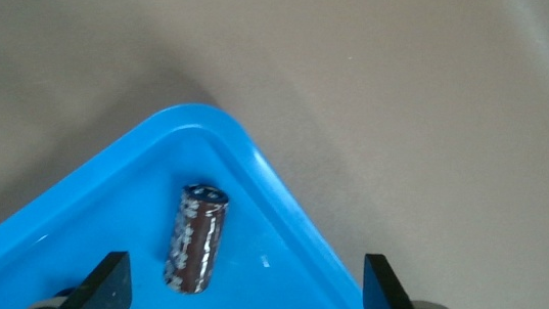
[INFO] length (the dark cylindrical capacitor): 6cm
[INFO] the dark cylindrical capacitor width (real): 3cm
